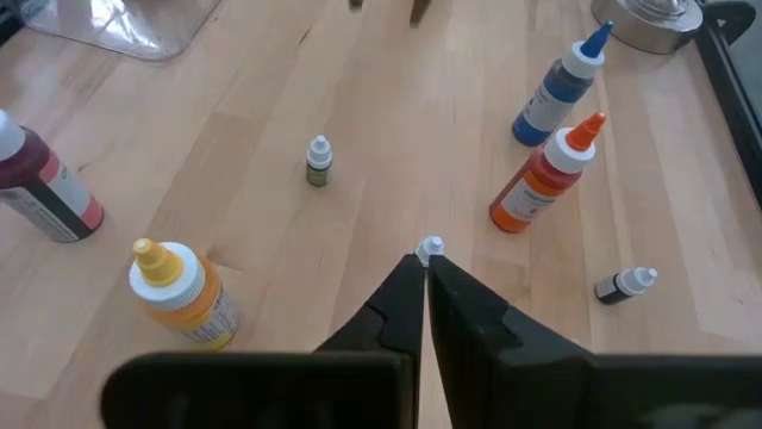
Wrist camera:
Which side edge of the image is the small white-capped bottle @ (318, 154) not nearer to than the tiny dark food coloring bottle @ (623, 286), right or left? Right.
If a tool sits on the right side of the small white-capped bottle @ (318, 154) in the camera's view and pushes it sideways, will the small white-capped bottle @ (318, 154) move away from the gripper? Yes.
